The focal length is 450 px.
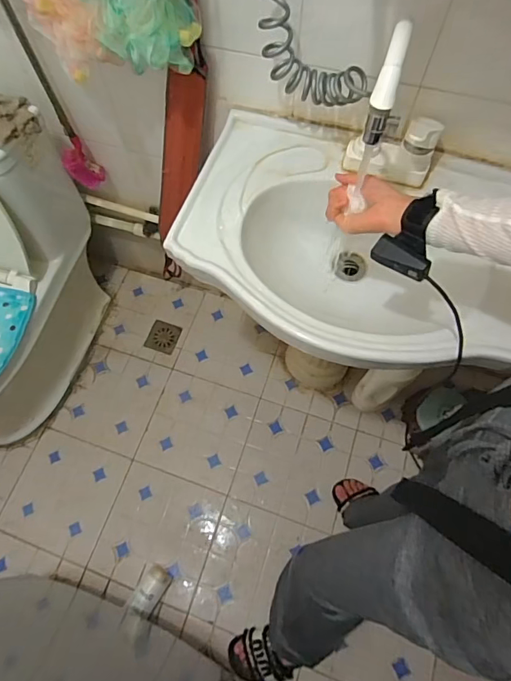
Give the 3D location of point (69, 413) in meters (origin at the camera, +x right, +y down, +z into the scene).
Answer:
(-0.599, 0.228, 1.414)

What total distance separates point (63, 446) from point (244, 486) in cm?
57.6

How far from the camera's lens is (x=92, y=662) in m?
1.060

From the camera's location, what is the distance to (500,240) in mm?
465

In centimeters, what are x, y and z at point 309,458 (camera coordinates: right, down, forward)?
(15.6, 34.2, 135.4)

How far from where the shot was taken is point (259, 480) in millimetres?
1328

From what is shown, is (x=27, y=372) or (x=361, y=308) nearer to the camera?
(x=361, y=308)

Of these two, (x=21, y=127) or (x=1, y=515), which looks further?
(x=1, y=515)

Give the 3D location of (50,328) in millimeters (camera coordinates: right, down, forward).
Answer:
(-695, -46, 1478)

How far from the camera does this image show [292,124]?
0.822 metres

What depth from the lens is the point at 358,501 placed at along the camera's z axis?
1.263 meters

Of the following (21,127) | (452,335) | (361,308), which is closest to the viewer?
(452,335)

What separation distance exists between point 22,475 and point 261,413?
748 millimetres

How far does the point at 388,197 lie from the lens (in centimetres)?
59.2

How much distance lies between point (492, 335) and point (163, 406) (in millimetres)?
999

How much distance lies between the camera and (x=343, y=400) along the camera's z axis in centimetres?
141.4

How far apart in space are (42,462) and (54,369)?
0.963ft

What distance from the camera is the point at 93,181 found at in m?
1.100

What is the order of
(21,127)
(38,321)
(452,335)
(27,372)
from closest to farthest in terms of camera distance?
(452,335), (21,127), (38,321), (27,372)

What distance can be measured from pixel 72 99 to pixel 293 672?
1435 mm

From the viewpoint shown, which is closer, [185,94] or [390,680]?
[185,94]

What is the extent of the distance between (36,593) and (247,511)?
570 millimetres

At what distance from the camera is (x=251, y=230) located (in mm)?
771
